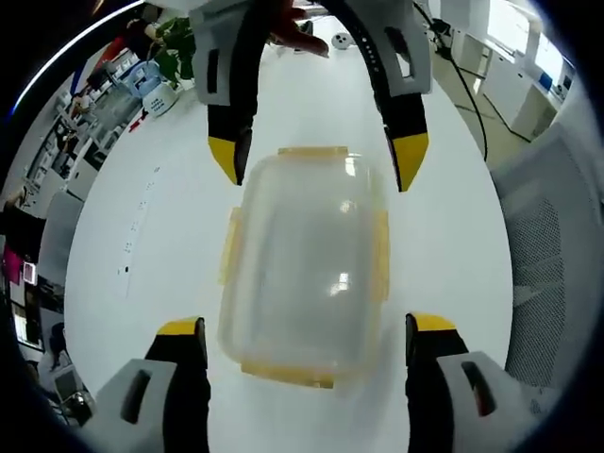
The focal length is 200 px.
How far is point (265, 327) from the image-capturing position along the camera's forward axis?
181mm

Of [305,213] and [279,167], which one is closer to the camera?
[305,213]

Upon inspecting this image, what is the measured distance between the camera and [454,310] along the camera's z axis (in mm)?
153

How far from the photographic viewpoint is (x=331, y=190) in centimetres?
22.9

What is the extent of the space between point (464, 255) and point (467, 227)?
0.117 feet

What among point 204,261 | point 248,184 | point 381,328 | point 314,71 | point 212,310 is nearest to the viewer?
point 381,328

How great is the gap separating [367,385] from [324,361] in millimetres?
53

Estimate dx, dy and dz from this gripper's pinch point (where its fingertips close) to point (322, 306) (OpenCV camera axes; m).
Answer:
(0.018, 0.027, 0.058)

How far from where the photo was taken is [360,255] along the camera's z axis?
0.640 feet

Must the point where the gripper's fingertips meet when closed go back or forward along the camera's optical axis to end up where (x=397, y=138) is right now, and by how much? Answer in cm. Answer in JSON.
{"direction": "back", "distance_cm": 3.3}

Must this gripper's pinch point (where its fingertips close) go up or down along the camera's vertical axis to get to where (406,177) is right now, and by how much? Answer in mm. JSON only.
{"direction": "up", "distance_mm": 80}

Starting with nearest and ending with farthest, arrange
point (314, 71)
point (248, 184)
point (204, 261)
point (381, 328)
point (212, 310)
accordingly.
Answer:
point (381, 328), point (212, 310), point (204, 261), point (248, 184), point (314, 71)

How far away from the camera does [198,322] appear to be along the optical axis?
0.282ft

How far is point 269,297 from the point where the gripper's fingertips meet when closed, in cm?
8.0

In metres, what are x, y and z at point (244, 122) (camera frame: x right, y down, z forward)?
(-0.038, -0.065, 0.108)

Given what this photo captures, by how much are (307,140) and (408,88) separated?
0.212m

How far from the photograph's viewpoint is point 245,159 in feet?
0.446

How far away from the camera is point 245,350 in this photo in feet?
0.568

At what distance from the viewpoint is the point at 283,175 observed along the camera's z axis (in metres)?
0.248

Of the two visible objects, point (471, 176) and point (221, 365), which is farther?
point (471, 176)

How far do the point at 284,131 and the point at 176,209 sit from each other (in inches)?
8.08

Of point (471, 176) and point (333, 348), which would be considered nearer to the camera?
point (333, 348)

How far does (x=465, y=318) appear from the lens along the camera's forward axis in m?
0.146

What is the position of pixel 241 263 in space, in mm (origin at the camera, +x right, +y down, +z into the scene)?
(-72, 42, 211)

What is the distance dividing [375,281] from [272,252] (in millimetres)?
111

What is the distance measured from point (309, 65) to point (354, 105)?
0.229m

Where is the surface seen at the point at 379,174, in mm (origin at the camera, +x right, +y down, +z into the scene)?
(90, -64, 227)
